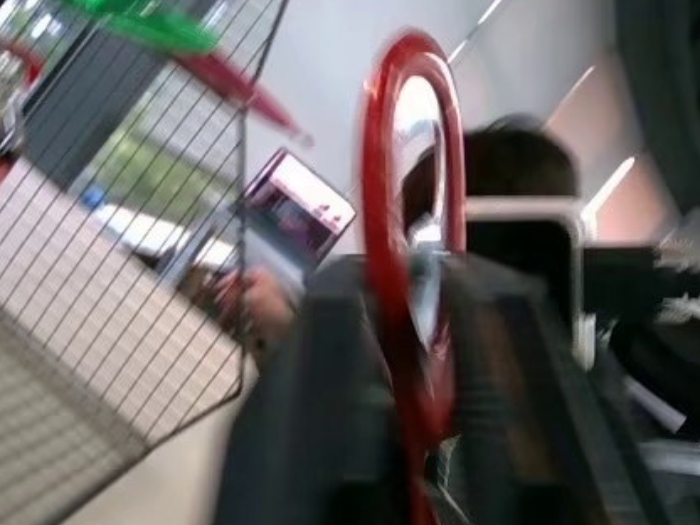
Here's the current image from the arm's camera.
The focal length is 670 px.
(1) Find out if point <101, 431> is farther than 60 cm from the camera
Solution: no
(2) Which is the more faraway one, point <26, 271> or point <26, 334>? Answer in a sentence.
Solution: That would be point <26, 271>.
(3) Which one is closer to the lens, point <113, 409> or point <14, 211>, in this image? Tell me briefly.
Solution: Going with point <113, 409>.
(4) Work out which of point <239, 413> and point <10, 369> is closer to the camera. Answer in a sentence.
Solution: Point <239, 413> is nearer.
